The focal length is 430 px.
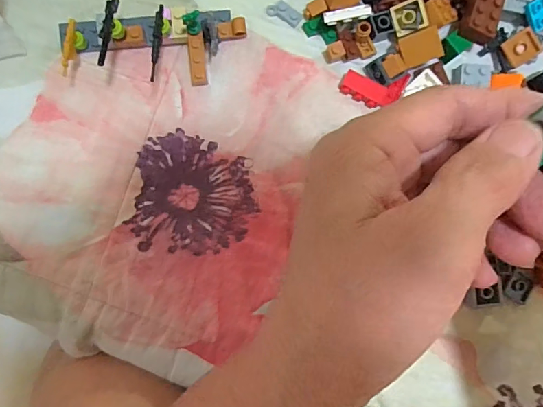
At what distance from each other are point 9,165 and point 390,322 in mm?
209

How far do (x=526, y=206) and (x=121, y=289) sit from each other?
19.2 centimetres

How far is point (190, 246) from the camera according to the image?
234 mm

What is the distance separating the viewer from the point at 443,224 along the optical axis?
117mm

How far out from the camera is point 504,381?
0.253m

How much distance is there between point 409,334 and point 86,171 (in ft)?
0.610

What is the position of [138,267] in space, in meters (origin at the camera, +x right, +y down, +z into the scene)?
(-0.073, 0.035, 0.234)

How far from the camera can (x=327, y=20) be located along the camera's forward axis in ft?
0.769

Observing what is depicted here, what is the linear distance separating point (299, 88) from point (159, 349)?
6.56 inches

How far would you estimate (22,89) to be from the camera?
0.766 ft

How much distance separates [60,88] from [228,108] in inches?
3.72

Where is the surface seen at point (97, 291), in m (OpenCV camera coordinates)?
(-0.096, 0.049, 0.233)

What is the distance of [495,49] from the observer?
0.254m

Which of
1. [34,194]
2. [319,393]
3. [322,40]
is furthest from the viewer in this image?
[322,40]

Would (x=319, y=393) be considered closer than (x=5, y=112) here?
Yes

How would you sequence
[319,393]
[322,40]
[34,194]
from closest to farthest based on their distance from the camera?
[319,393] < [34,194] < [322,40]

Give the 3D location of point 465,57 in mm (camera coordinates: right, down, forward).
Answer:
(109, -83, 256)

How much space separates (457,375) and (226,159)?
175 mm

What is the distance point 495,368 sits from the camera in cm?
25.2

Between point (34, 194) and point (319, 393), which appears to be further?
point (34, 194)

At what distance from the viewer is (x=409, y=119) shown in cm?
15.1

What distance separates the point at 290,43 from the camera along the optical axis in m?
0.247
